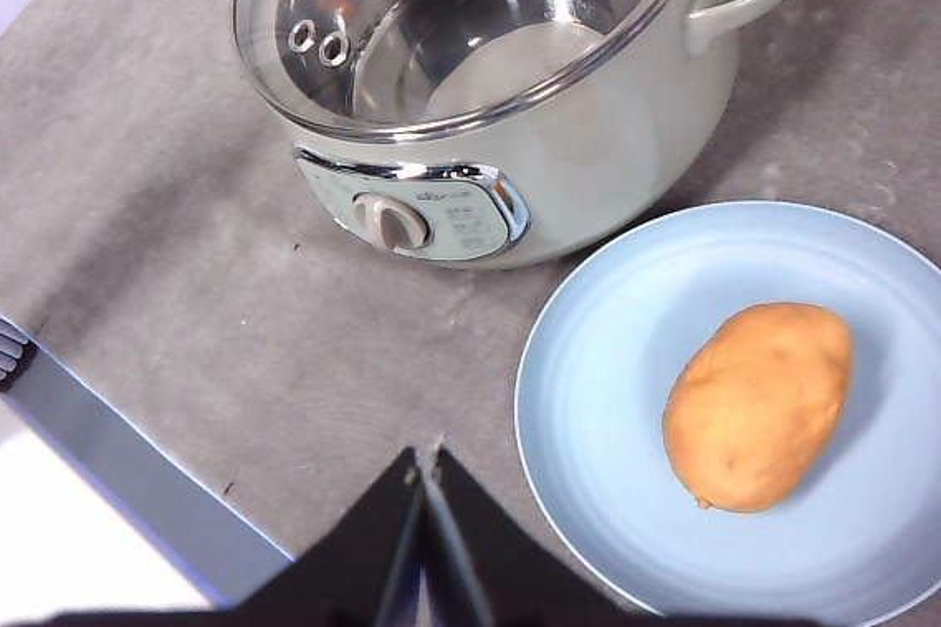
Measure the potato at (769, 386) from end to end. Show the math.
True span ≈ 9.2 cm
Endpoints: (691, 492), (826, 310)
Span in the image = √((826 − 691)² + (492 − 310)²) = 227 px
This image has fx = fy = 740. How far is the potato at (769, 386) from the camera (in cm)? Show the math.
Depth = focal length × true span ÷ span in the image = 740 × 9.2 ÷ 227 = 30.0 cm
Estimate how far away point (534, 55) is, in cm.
46.0
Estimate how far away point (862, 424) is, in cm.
32.7
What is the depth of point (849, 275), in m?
0.351
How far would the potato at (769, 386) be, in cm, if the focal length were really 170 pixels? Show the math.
Depth = focal length × true span ÷ span in the image = 170 × 9.2 ÷ 227 = 6.9 cm
